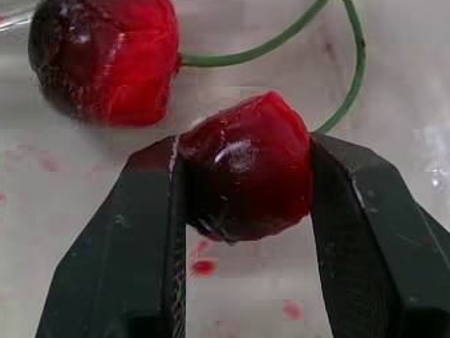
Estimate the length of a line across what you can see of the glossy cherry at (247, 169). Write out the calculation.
Physical span ≈ 2.5 cm
Edges: (238, 104), (257, 240)
Span in pixels = √((257 − 238)² + (240 − 104)²) = 137 px
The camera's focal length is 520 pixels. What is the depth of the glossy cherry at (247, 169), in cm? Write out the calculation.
Depth = focal length × physical span ÷ span in pixels = 520 × 2.5 ÷ 137 = 9.5 cm
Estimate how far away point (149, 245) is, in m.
0.066
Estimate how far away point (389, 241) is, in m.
0.065
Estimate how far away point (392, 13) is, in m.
0.118
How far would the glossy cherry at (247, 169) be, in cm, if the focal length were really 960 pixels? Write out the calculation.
Depth = focal length × physical span ÷ span in pixels = 960 × 2.5 ÷ 137 = 17.5 cm
